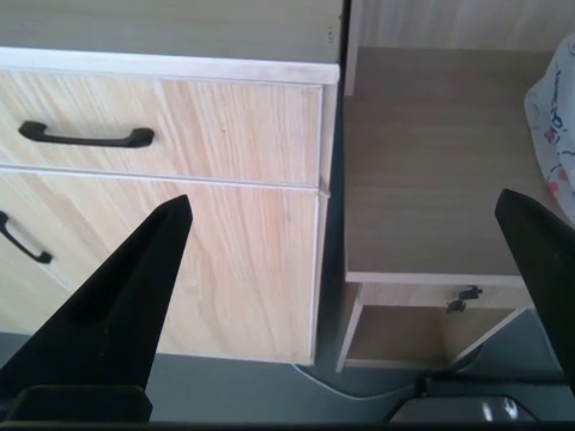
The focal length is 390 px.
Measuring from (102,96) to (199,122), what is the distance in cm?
8.3

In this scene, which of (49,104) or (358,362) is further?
(358,362)

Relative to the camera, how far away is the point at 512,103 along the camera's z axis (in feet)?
2.138

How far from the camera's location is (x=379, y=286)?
54.6 cm

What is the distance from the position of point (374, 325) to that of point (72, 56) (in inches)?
36.22

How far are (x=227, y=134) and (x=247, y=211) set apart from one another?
119 mm

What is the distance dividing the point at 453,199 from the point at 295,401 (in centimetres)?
75.2

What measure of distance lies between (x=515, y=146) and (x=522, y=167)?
1.62 inches

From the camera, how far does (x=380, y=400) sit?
40.83 inches

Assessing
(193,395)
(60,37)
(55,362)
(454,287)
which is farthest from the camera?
(193,395)

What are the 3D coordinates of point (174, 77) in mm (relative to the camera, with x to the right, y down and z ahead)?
(-89, -109, 320)

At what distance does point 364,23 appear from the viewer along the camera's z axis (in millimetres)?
709

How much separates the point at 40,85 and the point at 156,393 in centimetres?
93.7

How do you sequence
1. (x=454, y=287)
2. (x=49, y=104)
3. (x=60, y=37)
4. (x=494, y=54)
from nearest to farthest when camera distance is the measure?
(x=60, y=37), (x=49, y=104), (x=454, y=287), (x=494, y=54)

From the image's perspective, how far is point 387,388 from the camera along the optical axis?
3.460 ft

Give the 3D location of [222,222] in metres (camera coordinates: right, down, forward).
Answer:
(-0.078, 0.009, 0.491)

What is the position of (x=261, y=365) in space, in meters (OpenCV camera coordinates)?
(-0.069, 0.420, 1.103)

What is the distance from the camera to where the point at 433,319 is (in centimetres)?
104.0

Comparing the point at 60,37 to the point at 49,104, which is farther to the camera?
the point at 49,104

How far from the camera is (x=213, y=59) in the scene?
302 millimetres

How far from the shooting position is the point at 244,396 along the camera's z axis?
1057 mm

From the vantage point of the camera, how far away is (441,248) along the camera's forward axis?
0.497 metres

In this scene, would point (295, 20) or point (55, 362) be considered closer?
point (55, 362)
